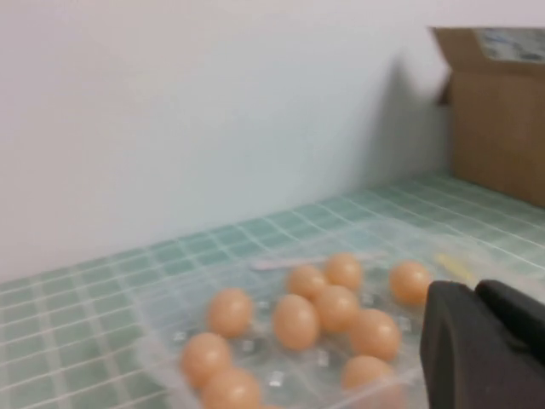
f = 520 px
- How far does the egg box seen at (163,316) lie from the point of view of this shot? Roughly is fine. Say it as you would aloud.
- fifty centimetres
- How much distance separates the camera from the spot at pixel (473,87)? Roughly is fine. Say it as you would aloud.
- seventy-five centimetres
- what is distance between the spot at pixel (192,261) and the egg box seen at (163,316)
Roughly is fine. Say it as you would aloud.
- seventeen centimetres
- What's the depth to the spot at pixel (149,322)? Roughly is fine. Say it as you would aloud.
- forty-eight centimetres
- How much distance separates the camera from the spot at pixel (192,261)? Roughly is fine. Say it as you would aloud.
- sixty-six centimetres
